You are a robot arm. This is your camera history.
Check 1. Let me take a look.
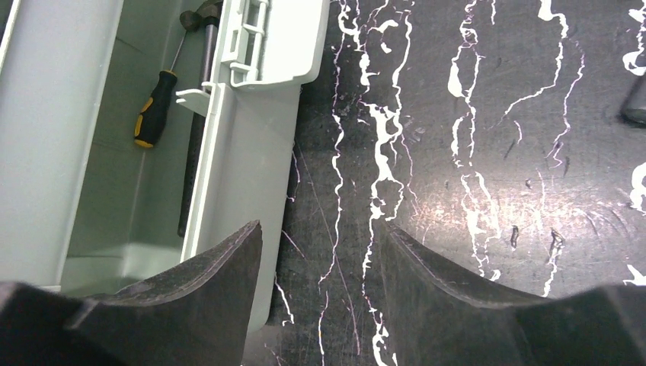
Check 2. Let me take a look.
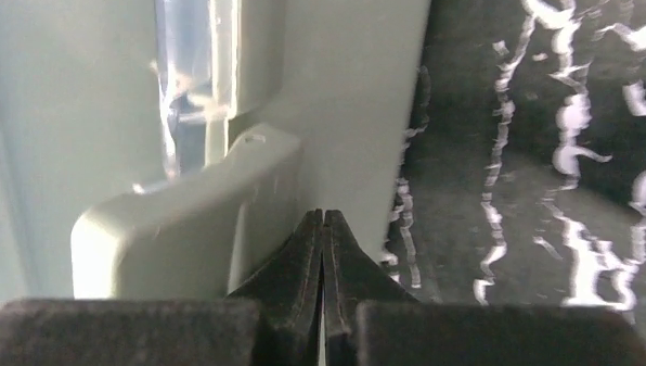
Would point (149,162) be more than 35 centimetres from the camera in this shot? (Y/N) N
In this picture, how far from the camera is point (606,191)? Its depth is about 15.9 centimetres.
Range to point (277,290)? About 8.4 centimetres from the camera.
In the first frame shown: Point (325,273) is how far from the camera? Around 25.0 centimetres.
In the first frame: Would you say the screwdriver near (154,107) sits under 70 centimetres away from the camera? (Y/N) Y
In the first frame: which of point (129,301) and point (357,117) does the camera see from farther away My answer is point (357,117).
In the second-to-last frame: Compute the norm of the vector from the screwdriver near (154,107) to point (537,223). My estimate is 32.3 centimetres.
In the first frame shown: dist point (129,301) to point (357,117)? roughly 22.6 centimetres
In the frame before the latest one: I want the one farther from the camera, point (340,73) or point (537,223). Point (340,73) is deeper.
